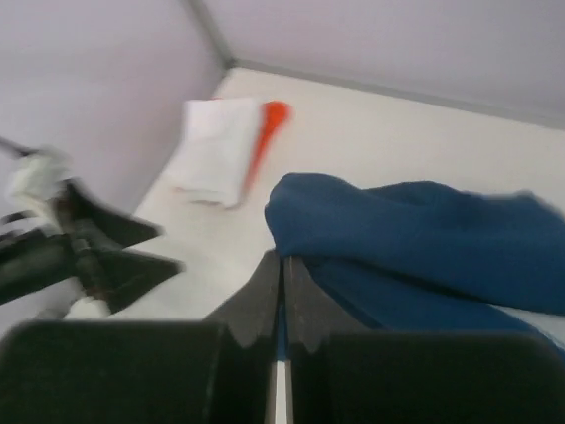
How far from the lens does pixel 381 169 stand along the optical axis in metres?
0.726

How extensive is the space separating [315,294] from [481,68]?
0.701 metres

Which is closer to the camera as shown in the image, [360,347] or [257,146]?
[360,347]

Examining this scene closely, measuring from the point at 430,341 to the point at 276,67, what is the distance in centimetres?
97.4

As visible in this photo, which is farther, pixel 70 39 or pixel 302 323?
pixel 70 39

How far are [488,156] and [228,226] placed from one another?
1.621 feet

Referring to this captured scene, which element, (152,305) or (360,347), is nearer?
(360,347)

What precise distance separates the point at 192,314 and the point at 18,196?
0.434 metres

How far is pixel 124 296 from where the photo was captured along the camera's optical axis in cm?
38.6

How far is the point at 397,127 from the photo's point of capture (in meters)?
0.756

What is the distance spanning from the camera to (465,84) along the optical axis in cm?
70.3

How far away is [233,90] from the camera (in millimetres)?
952

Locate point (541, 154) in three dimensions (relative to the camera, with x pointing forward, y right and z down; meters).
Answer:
(0.646, 0.436, -0.096)

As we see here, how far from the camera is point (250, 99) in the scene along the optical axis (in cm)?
80.6

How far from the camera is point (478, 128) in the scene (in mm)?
703

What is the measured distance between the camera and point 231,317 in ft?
0.273

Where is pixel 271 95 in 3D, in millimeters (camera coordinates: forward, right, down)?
(903, -27, -272)
